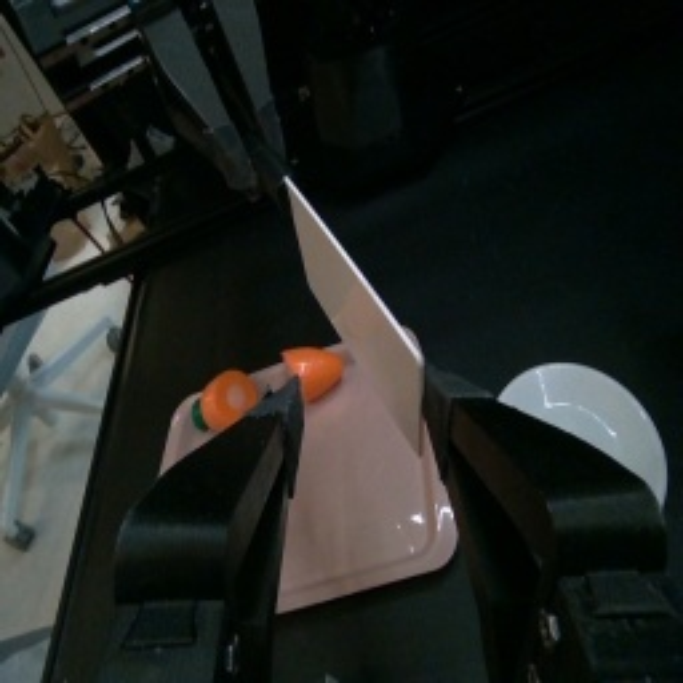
Input: What's the z-distance of the point at (569, 321) from the camera?
Output: 31.8 centimetres
Input: Looking at this photo, would you say the point at (209, 462) is nearer to the camera than the point at (214, 329)? Reply YES or NO.
Output: YES
Input: What's the camera's distance to the point at (374, 526)?
Output: 28.7 centimetres
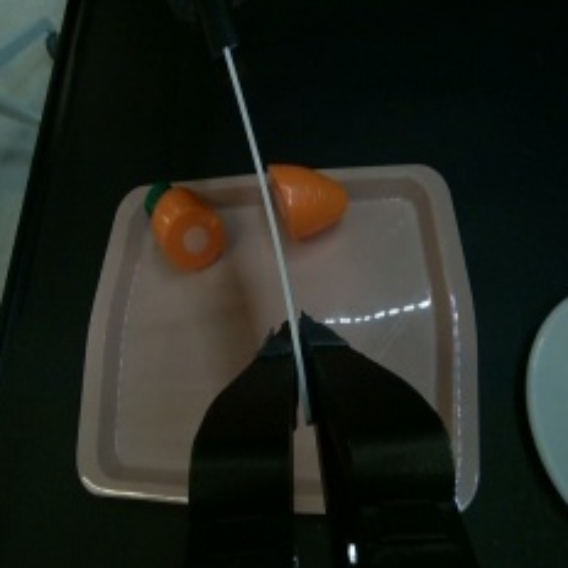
Input: What's the z-distance of the point at (515, 422) from the camera?
Output: 20.4 centimetres
Input: Looking at this photo, would you say the point at (148, 8) is nearer to the camera than the point at (226, 363)? Reply YES or NO.
Output: NO
Input: What's the camera's distance to the point at (59, 82)?
Output: 34.7 centimetres
